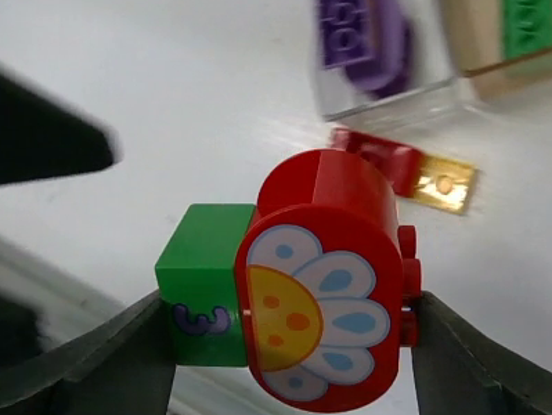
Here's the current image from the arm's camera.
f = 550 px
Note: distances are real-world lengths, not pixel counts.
The estimated distance from the spot at pixel <62, 241> to the spot at pixel <139, 104> is 140mm.
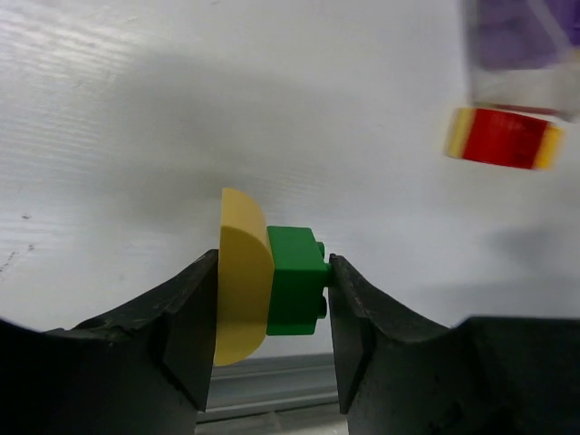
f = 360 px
The estimated distance from the spot at pixel <269, 355> to the spot at pixel <451, 94> is 211mm.
